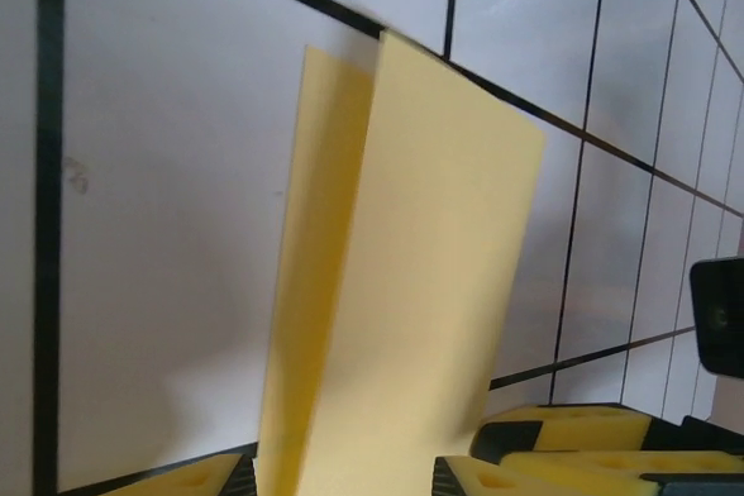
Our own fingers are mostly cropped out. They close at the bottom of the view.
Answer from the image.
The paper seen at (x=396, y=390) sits 2.1 inches from the gripper's fingertips.
